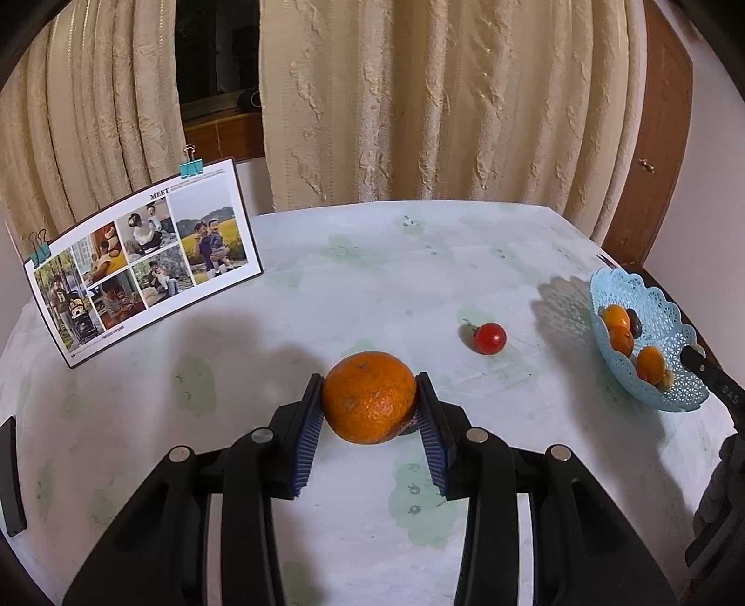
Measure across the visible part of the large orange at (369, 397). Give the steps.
Actual size ≈ 3.7 cm
Edges: (369, 351), (369, 444)
Size in the image = 444 − 351 = 93 px
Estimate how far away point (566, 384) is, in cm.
21.6
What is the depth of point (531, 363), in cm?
23.6
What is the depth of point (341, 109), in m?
0.462
